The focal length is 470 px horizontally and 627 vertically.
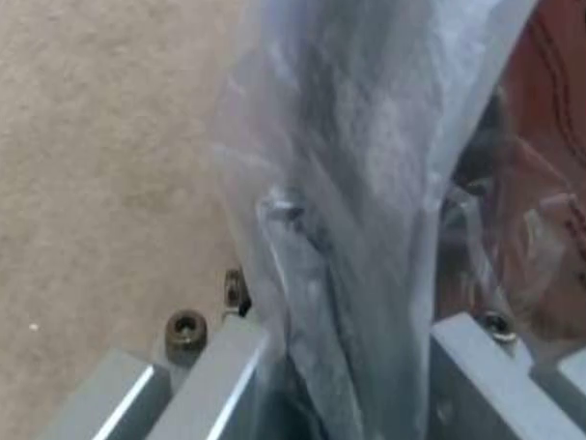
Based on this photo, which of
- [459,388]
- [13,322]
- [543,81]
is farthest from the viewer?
[13,322]

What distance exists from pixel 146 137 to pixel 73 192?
0.064 meters

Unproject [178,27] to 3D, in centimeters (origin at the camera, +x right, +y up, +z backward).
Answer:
(-9.1, 11.4, -36.1)

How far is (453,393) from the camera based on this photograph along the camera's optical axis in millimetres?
90

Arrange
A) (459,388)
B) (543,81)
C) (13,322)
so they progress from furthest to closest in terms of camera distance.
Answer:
1. (13,322)
2. (543,81)
3. (459,388)

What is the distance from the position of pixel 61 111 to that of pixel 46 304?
0.364 feet

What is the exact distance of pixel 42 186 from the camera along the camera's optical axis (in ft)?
1.133

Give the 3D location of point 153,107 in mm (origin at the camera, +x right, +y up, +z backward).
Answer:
(-110, 67, -361)

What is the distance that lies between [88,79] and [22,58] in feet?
0.161

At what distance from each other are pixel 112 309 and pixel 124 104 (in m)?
0.120

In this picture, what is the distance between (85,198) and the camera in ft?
1.160

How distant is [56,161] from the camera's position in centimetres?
34.7

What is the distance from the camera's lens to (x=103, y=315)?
0.361 m

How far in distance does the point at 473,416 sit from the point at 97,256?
0.328m

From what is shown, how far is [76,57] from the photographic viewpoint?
1.135 feet

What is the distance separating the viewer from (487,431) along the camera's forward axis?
3.23 inches

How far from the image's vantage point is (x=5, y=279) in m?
0.342

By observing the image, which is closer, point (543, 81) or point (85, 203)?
point (543, 81)

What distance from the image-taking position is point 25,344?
13.70 inches

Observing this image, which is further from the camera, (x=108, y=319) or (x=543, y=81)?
(x=108, y=319)

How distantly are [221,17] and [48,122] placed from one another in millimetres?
147

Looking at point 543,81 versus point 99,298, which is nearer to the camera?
point 543,81

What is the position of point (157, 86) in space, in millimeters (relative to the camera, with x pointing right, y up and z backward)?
(-107, 79, -361)
